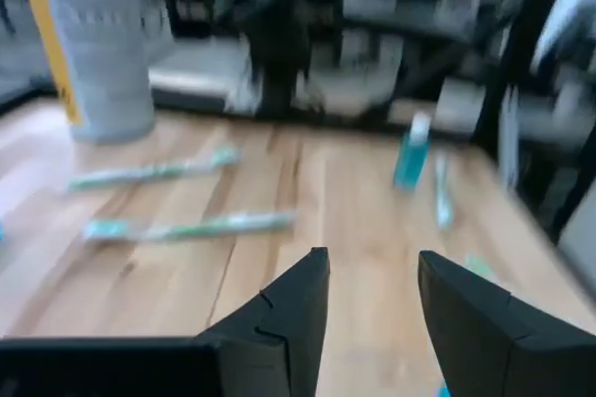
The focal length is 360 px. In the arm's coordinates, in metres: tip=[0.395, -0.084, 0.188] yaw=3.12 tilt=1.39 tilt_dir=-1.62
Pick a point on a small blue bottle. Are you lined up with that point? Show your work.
Small blue bottle: at (416, 139)
Where the gripper would land if it went straight down: below the image
Offset right in the image: about 0.097 m
Offset up in the image: about 0.349 m
Image right, in the arm's axes = (cos(yaw), sin(yaw)) = (cos(3.12), sin(3.12)) = (-1.000, 0.022)
Image up, in the arm's axes = (-sin(yaw), cos(yaw)) = (-0.022, -1.000)
Move = offset right * image right + offset up * image up = 0.097 * (-1.000, 0.022) + 0.349 * (-0.022, -1.000) = (-0.105, -0.347) m
New position = tip + move = (0.395, -0.084) + (-0.105, -0.347) = (0.290, -0.431) m
Distance to move = sqrt((-0.105)^2 + (-0.347)^2) = 0.363 m
Lined up (within 0.02 m)? 0.363 >= 0.02, so no
